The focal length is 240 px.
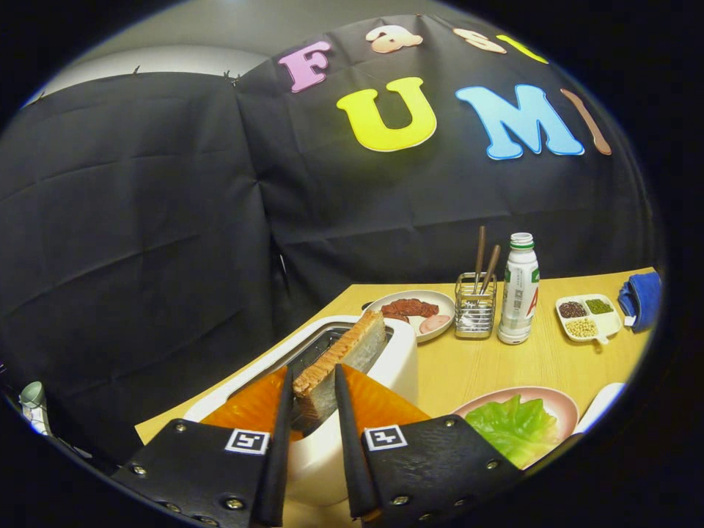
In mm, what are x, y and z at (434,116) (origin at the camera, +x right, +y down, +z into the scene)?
(277, -518, 573)

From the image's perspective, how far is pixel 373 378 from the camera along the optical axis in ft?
0.482

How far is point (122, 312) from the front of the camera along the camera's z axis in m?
0.419

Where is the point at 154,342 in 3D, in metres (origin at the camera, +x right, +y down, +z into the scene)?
(-0.569, 0.265, 0.489)

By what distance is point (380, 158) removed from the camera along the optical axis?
0.698m

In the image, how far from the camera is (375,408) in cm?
8.8

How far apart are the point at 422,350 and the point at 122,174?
37.02 inches

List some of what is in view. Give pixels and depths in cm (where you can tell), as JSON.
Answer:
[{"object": "white plastic bottle", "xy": [518, 289], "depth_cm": 29.8}, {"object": "wooden bench", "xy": [499, 367], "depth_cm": 29.4}, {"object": "white toaster", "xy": [394, 358], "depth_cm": 16.7}, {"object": "pink plate", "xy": [560, 406]}]

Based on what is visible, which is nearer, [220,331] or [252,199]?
[220,331]

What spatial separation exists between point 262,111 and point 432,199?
853 millimetres

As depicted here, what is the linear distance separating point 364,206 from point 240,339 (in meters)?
0.697

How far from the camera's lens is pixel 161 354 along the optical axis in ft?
1.644

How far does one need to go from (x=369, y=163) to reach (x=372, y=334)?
68.9 cm

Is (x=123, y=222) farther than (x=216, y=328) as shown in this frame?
No

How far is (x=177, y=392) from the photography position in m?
0.509

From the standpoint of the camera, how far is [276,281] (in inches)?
38.31

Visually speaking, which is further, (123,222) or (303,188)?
(303,188)

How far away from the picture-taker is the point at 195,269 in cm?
65.1
